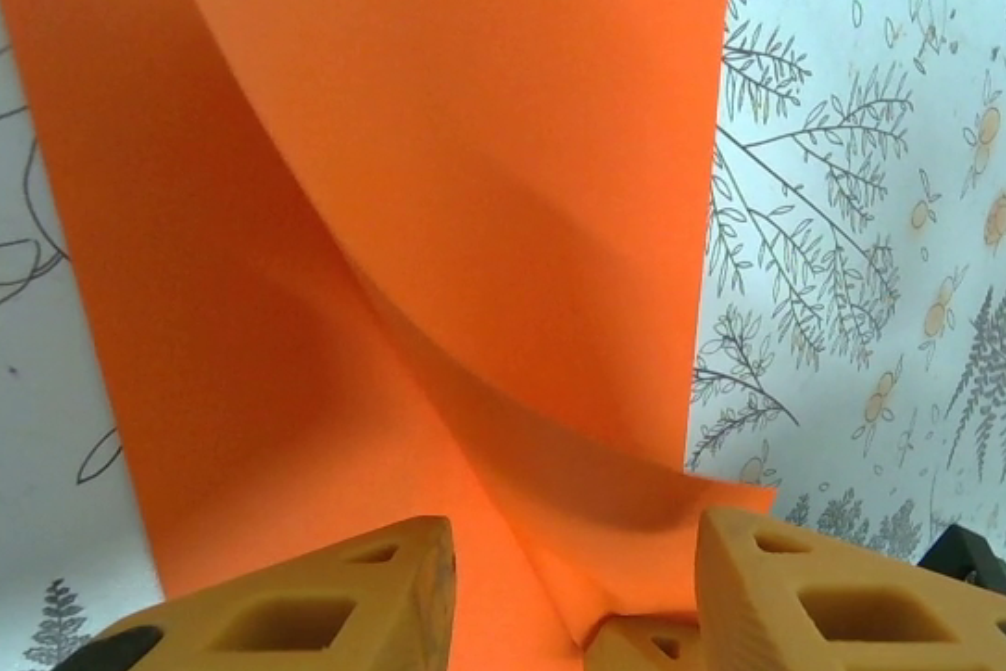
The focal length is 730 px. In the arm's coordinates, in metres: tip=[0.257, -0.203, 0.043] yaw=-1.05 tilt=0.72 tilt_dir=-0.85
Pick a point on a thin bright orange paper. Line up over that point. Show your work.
Thin bright orange paper: pixel (380, 193)
Going straight down, the gripper lands at: (453, 455)
Error right in the picture ~ -0.009 m
Error up in the picture ~ 0.043 m
Picture right, in the arm's axes = (cos(yaw), sin(yaw)) = (cos(-1.05), sin(-1.05)) = (0.498, -0.867)
Picture up, in the arm's axes = (-sin(yaw), cos(yaw)) = (0.867, 0.498)
Move = error right * picture right + error up * picture up = -0.009 * (0.498, -0.867) + 0.043 * (0.867, 0.498) = (0.033, 0.029) m
New position = tip + move = (0.257, -0.203) + (0.033, 0.029) = (0.290, -0.174) m
Length of the move = sqrt(0.033**2 + 0.029**2) = 0.044 m
Lined up already (within 0.02 m)? 0.044 >= 0.02, so no
